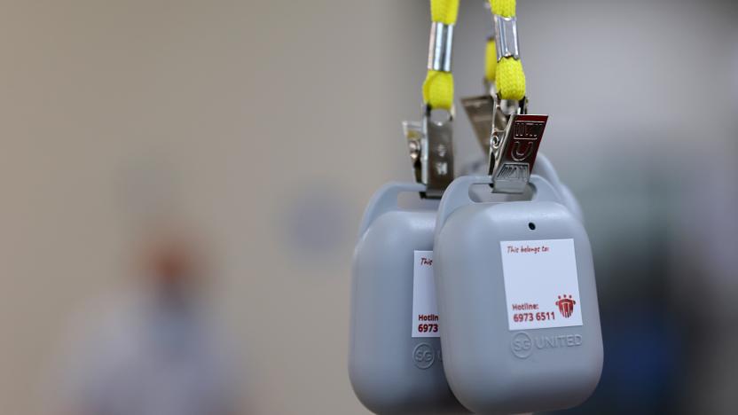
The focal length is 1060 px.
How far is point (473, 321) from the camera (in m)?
0.25
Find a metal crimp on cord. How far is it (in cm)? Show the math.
Location: (440, 47)
Opposite edges: (438, 70), (442, 23)
Size in the image = √((442 − 438)² + (70 − 23)²) = 47 px
True size ≈ 1.4 cm
Distance from the camera = focal length × true size ÷ size in the image = 1060 × 1.4 ÷ 47 = 31.6 cm
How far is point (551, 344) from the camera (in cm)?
25.8
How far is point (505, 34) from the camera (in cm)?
27.9
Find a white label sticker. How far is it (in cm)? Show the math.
Location: (541, 284)
Opposite edges: (530, 240), (551, 327)
Size in the image = √((551 − 530)² + (327 − 240)²) = 89 px
True size ≈ 2.2 cm
Distance from the camera = focal length × true size ÷ size in the image = 1060 × 2.2 ÷ 89 = 26.2 cm
